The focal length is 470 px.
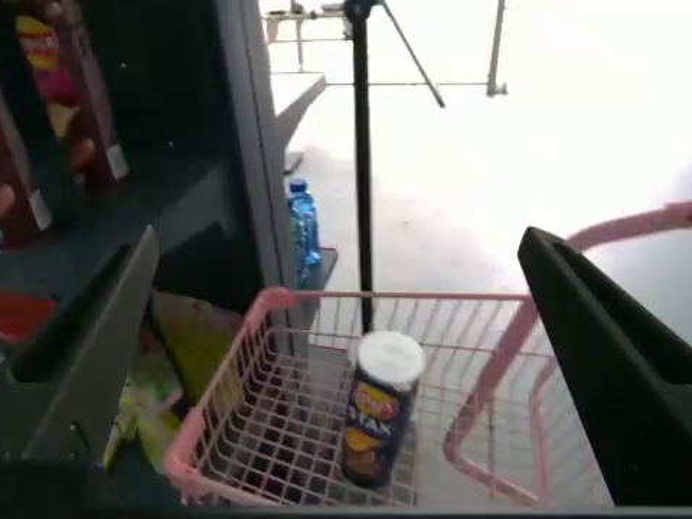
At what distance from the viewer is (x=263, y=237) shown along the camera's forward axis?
1.978ft

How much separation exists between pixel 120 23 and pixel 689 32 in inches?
108.80

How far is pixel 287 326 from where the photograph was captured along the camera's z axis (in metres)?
0.702

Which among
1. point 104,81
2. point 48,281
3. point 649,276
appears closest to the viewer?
point 48,281

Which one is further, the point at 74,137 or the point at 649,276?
the point at 649,276

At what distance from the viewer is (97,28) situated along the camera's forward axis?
1.663 ft

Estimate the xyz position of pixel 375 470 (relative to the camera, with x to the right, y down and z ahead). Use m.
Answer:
(0.029, 0.218, 0.489)

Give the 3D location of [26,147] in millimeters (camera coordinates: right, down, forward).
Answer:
(-451, -158, 619)

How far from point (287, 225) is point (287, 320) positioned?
0.143 metres

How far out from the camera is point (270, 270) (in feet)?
2.095

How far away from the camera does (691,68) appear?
235.2cm

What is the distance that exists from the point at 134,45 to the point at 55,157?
0.658 feet

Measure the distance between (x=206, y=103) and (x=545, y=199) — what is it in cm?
198.6

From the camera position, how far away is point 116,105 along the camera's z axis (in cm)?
55.5

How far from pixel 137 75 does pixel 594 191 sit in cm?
224.1

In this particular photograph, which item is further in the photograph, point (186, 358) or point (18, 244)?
point (186, 358)

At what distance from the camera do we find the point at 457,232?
2.021m

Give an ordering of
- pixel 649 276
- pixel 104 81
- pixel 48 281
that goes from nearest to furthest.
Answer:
pixel 48 281, pixel 104 81, pixel 649 276

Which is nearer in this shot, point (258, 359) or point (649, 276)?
point (258, 359)

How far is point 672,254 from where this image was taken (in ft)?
6.121

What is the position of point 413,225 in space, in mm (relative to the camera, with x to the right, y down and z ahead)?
(283, -146, 2073)

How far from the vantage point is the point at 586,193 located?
2279mm

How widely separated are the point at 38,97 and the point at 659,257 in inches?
79.64
